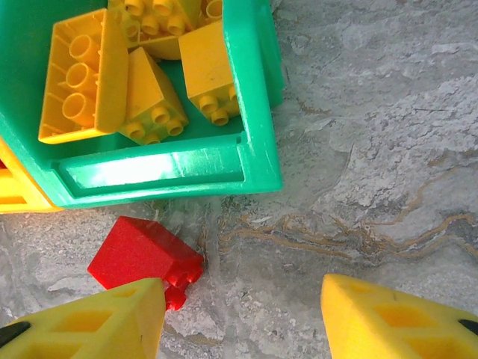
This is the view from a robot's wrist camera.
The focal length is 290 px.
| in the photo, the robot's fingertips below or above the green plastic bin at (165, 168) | Below |
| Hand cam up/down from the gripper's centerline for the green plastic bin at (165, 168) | Up |
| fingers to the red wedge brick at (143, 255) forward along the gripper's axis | 0.038 m |
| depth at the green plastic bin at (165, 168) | 0.131 m |
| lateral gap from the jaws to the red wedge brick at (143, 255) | 0.046 m to the left |
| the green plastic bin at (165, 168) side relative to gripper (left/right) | Left |
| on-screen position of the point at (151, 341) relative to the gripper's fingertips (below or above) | Below |
